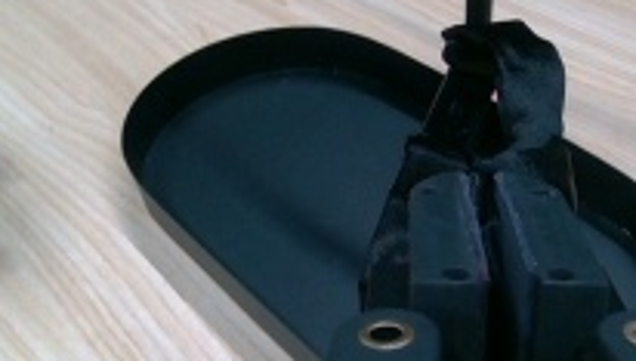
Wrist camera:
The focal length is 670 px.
Q: The point at <455, 7> is how far from the camera? No need to be exact. Reply in plain English.
A: From where the picture was taken, the point at <455, 7> is about 459mm away.
Q: what depth is the point at <498, 4> at
No need to be exact. Reply in plain English.
A: The distance from the camera to the point at <498, 4> is 454mm.
Q: Estimate depth: the point at <319, 199>. No need to be exact. Reply in plain English.
A: From where the picture was taken, the point at <319, 199> is about 334mm away.
